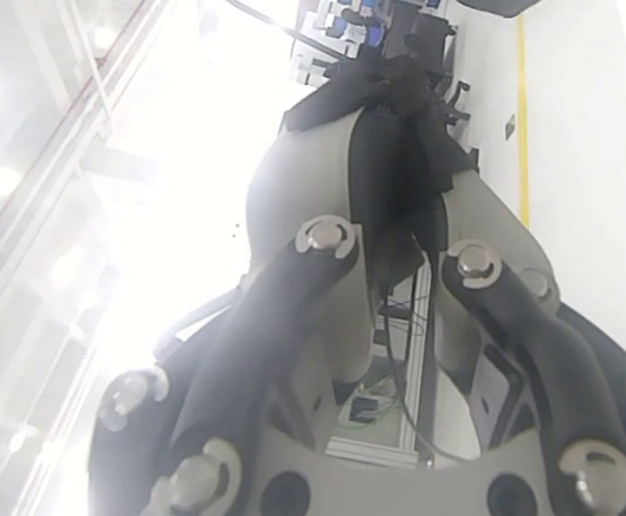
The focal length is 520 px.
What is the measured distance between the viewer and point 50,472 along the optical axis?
683.8 centimetres

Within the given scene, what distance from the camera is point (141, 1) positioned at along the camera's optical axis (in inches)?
241.13

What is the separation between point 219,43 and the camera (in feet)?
20.825

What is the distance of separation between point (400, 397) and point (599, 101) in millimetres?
1957

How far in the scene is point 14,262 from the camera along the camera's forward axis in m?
5.606

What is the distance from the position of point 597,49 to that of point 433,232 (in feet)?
7.306

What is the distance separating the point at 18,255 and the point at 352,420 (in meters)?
3.898

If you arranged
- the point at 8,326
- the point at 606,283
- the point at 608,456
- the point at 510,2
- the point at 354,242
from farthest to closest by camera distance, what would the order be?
1. the point at 8,326
2. the point at 606,283
3. the point at 510,2
4. the point at 354,242
5. the point at 608,456

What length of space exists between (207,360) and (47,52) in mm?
6156

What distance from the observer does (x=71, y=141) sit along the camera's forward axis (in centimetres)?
582.5

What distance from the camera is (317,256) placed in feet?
0.304

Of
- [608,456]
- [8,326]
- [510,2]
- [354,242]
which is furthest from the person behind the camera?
[8,326]

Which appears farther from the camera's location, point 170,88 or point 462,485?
point 170,88

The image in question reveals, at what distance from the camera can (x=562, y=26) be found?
218.4cm

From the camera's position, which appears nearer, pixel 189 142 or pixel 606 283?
pixel 606 283

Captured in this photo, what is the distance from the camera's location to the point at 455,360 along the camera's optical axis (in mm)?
93

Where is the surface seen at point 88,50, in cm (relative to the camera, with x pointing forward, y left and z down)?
(560.2, 230.1, -222.2)

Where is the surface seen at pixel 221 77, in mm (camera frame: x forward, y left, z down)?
(6382, 1092, -2253)

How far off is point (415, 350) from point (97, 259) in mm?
4754

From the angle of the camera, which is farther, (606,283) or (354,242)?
(606,283)

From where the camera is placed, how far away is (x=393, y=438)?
10.487 ft

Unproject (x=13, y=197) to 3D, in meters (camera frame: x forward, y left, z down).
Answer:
(5.666, 2.804, -0.706)

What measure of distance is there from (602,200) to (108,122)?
18.896ft
